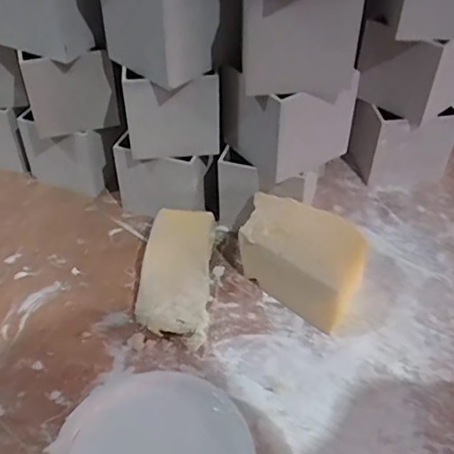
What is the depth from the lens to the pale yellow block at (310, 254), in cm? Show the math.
Opposite edges: (241, 226), (358, 288)
Real size across the line of sight ≈ 15.7 cm
Size in the image = √((358 − 241)² + (288 − 226)²) = 132 px
Focal length ≈ 550 px
Depth = focal length × real size ÷ size in the image = 550 × 15.7 ÷ 132 = 65.4 cm
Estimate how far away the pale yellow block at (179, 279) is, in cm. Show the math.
Opposite edges: (199, 211), (190, 348)
Real size across the line of sight ≈ 16.8 cm
Size in the image = √((199 − 190)² + (348 − 211)²) = 137 px
Depth = focal length × real size ÷ size in the image = 550 × 16.8 ÷ 137 = 67.4 cm
